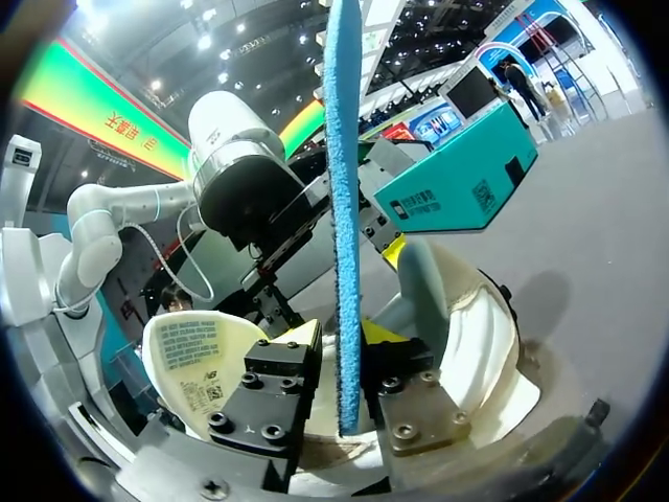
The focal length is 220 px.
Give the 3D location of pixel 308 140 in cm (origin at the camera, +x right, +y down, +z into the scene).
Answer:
(-94.4, -310.5, 634.9)

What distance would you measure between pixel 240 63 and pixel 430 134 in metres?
5.994

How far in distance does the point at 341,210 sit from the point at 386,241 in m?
0.085

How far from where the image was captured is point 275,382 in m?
0.063

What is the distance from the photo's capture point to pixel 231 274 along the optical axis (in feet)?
7.901

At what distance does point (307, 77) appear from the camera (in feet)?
17.134

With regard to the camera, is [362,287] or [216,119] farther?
[362,287]

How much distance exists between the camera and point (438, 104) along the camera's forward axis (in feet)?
20.096

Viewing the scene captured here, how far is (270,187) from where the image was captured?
0.147 metres

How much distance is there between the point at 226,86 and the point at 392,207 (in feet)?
19.119

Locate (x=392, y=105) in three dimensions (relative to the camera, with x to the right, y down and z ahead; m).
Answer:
(1.889, -4.821, 6.669)

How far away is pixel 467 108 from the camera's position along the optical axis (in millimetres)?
5018

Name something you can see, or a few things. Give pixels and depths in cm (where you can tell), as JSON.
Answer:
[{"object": "tongue", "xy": [198, 356]}, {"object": "black insole", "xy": [343, 208], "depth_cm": 7.0}]

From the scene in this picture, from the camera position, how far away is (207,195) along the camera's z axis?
12.1 centimetres

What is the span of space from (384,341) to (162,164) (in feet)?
20.848

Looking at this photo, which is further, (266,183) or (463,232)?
(463,232)

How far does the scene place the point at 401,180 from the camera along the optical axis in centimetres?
43.6

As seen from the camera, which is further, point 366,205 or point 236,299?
point 236,299
